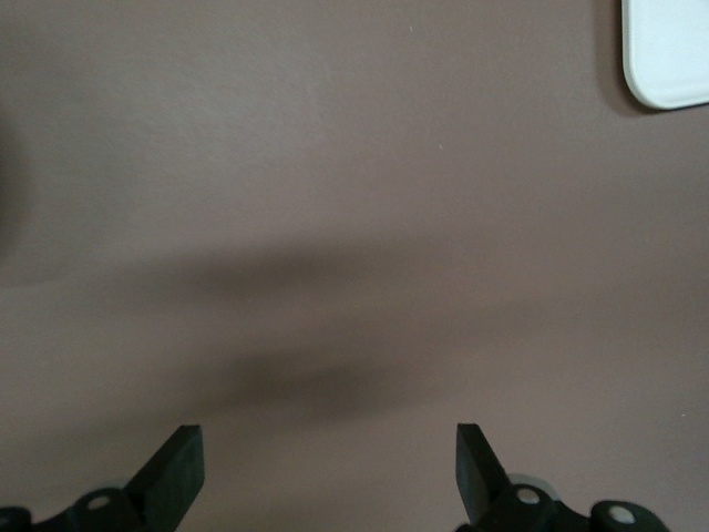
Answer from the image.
> So how far away from us is pixel [243, 48] in this picture (inches)? Round it. Format: JSON
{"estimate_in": 9}
> How much farther than pixel [135, 71] is pixel [483, 398] from the camera (inches)? Round it. Format: JSON
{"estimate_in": 3}
> Is pixel [135, 245] nearer to the camera than pixel [447, 258], or the other way round? Format: JSON
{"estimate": "pixel [135, 245]"}
> depth from camera for pixel [199, 368]
Answer in inches. Round it. Format: JSON
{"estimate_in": 10}
